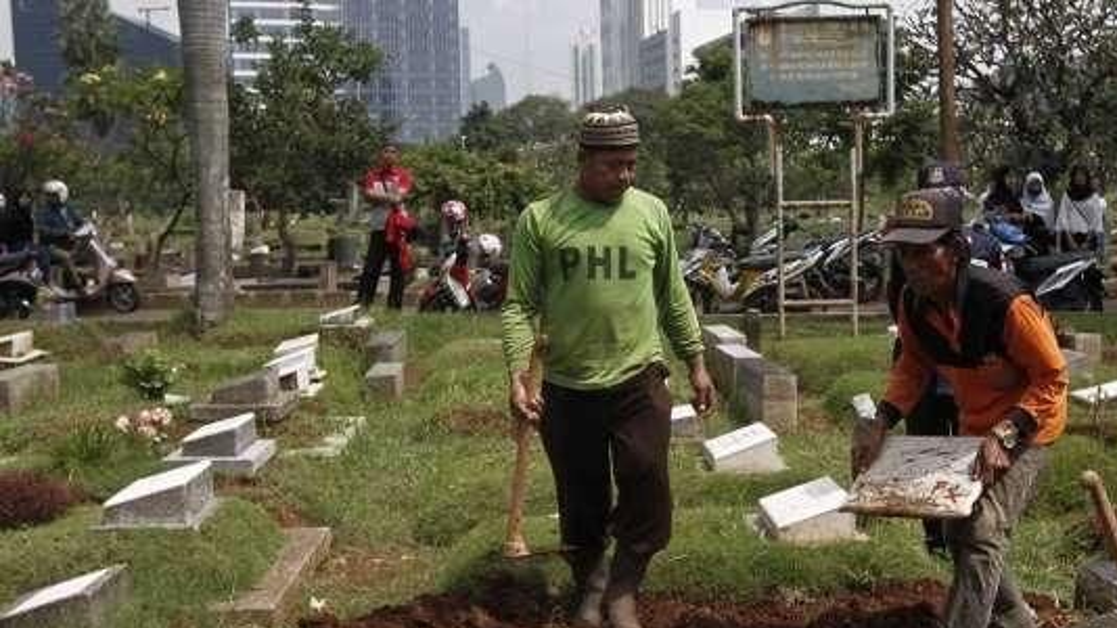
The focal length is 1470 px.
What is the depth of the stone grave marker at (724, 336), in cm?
1189.8
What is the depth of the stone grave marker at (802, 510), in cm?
593.8
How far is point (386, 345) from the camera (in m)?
11.73
